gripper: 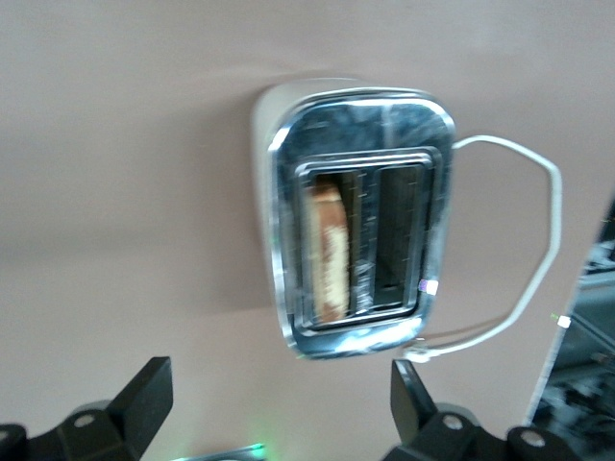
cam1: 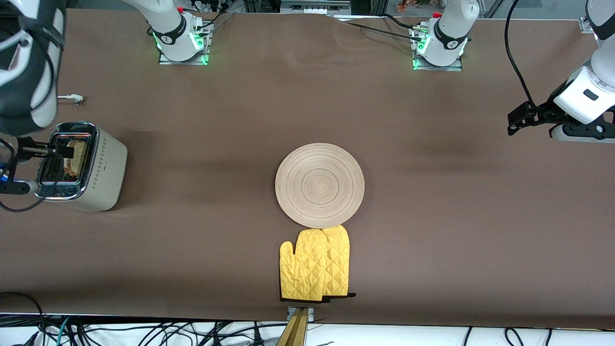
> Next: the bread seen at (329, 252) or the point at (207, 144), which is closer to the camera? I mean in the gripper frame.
It's the bread seen at (329, 252).
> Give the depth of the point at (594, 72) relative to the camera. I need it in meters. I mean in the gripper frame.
That's 0.489 m.
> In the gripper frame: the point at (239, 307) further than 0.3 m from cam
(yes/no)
yes
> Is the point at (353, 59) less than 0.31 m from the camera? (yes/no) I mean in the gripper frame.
no
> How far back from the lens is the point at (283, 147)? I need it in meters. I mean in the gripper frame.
The depth is 0.266 m.
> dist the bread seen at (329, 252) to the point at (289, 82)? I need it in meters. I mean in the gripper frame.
Roughly 0.238 m.
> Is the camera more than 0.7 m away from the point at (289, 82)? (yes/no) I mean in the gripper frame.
no
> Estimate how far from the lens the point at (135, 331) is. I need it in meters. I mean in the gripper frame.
0.507 m, roughly.
